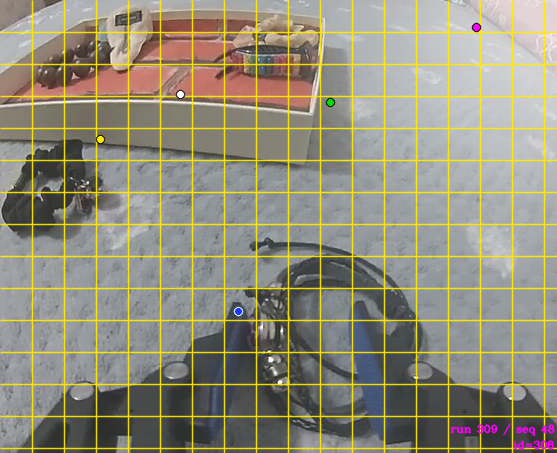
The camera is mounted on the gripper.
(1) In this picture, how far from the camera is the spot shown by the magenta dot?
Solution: 66.1cm
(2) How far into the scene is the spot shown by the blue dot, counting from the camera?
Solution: 11.1cm
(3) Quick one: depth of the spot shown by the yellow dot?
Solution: 18.7cm
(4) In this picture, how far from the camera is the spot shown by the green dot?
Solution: 24.1cm
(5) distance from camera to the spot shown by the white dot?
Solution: 23.4cm
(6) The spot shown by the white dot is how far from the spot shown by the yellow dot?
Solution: 7.7cm
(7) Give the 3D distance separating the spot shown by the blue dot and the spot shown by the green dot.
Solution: 18.9cm
